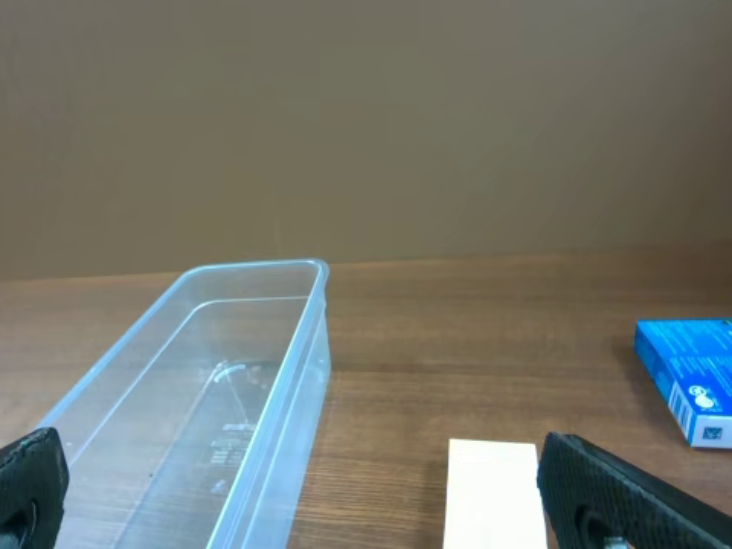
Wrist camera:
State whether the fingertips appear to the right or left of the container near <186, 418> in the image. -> Right.
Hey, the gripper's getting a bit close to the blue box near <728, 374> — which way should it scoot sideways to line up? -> Right.
